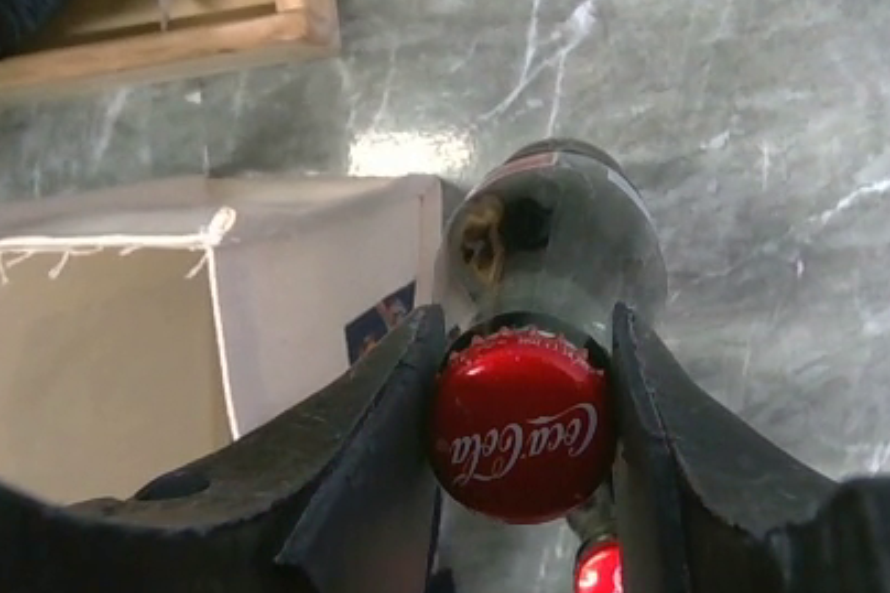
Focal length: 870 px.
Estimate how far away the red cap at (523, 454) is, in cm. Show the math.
True size ~ 2.8 cm
Opposite edges: (523, 329), (523, 523)
Apparent size = 523 - 329 = 194 px
Depth = focal length * true size / apparent size = 870 * 2.8 / 194 = 12.6 cm
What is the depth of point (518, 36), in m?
0.49
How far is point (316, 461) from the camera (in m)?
0.08
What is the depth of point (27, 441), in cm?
34.4
